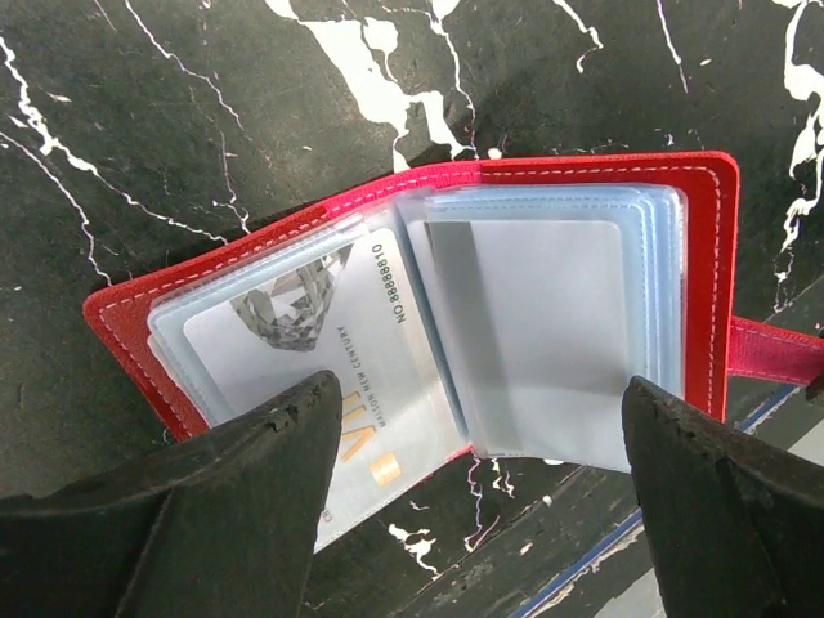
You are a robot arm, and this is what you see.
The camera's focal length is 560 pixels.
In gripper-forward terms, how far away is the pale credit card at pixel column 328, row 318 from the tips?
0.8 centimetres

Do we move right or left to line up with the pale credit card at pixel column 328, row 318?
left

